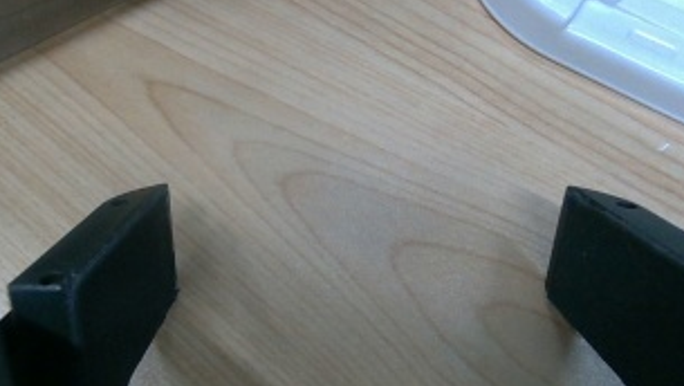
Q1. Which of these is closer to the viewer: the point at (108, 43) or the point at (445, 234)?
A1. the point at (445, 234)

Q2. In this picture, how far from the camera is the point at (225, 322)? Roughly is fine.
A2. ~0.10 m

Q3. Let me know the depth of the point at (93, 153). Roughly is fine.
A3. ~0.11 m

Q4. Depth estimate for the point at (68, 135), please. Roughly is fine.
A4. ~0.12 m

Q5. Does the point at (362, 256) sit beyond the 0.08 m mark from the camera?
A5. yep

